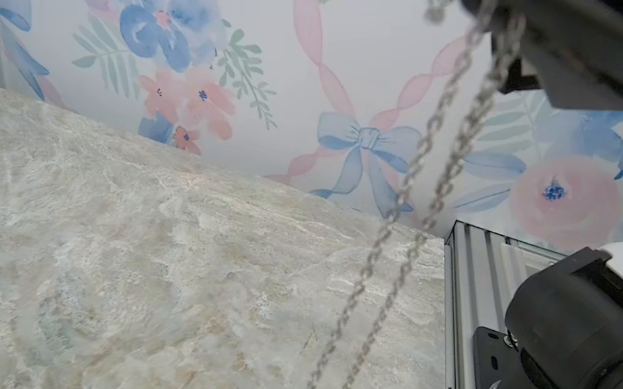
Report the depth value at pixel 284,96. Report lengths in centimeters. Maybe 59.7 cm.
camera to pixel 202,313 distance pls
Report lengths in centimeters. The depth is 38.2 cm.
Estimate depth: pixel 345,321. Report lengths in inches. I'd say 15.9 in.
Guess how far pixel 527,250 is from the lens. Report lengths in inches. About 22.7 in from the camera.
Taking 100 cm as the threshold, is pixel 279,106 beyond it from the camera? no
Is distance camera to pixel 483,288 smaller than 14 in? no
